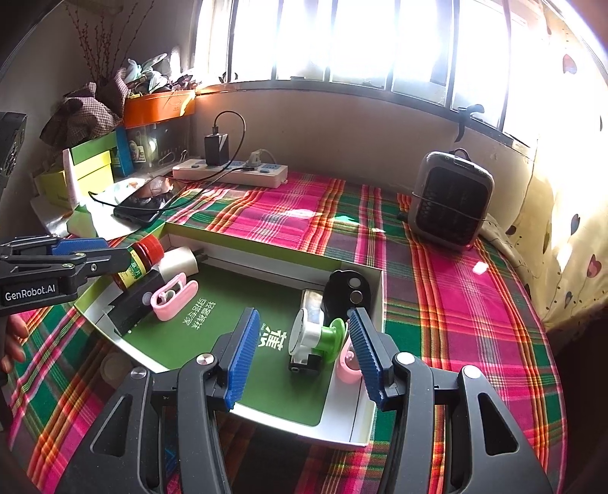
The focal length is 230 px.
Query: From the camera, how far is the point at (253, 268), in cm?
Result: 23.0 cm.
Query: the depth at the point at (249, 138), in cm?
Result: 54.5 cm.
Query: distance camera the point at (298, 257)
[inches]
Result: 8.4 in.
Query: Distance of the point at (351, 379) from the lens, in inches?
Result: 5.6 in.
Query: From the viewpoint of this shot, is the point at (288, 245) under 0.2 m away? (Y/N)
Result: N.
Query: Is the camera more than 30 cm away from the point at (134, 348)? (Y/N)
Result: N.
